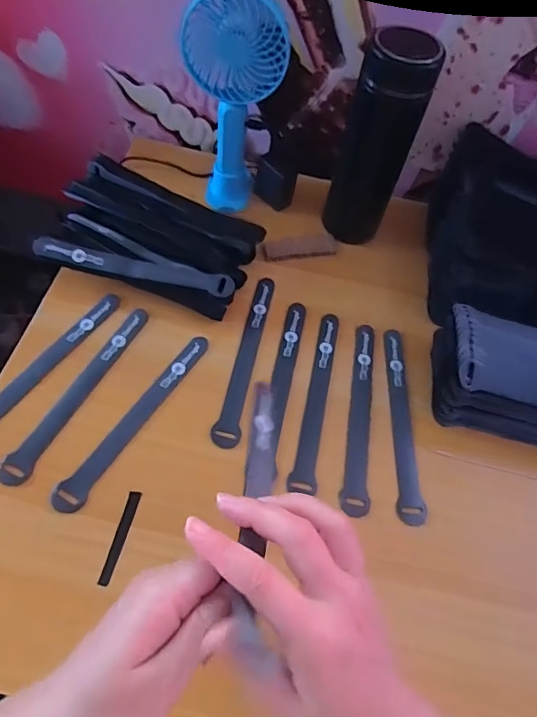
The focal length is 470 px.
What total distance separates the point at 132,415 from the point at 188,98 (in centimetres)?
43.5

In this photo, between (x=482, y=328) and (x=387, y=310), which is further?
(x=387, y=310)

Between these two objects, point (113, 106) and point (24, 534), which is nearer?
point (24, 534)

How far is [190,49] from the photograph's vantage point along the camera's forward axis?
48.5 centimetres

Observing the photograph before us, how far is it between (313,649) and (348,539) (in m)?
0.054

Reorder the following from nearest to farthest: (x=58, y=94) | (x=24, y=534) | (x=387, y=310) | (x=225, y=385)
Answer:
(x=24, y=534) → (x=225, y=385) → (x=387, y=310) → (x=58, y=94)

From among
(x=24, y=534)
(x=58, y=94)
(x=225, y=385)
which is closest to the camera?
(x=24, y=534)

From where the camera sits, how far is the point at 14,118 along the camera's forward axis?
71.3cm

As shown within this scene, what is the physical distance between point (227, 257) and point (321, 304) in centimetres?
11.6

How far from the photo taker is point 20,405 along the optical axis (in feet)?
1.403

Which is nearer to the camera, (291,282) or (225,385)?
(225,385)

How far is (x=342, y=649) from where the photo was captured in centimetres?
22.0

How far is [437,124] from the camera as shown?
595mm

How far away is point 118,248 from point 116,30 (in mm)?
291

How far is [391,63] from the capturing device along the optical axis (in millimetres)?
447

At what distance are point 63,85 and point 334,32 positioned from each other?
0.368 metres

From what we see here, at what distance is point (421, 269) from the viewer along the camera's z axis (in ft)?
1.908

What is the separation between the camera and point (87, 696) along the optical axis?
8.23 inches

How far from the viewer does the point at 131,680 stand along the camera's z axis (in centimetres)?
21.1

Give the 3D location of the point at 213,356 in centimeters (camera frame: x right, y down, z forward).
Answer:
(-5.6, -0.2, 47.8)

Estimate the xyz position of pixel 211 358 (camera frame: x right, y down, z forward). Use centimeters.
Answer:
(-5.8, 0.0, 47.6)

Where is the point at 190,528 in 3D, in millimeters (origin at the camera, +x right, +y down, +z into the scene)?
(-38, 83, 232)

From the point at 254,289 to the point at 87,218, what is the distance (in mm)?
200
